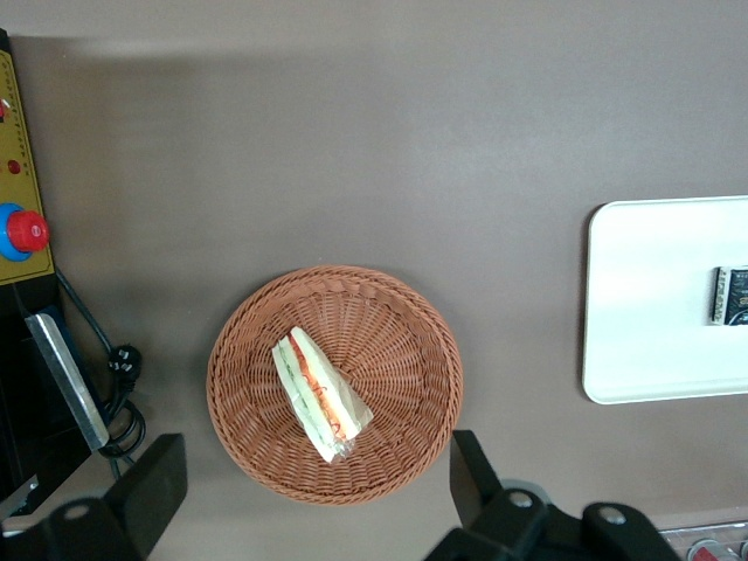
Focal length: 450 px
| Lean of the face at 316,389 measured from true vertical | 49° |
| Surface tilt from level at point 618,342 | 1° |
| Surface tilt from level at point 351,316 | 4° |
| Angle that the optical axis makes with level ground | 79° |
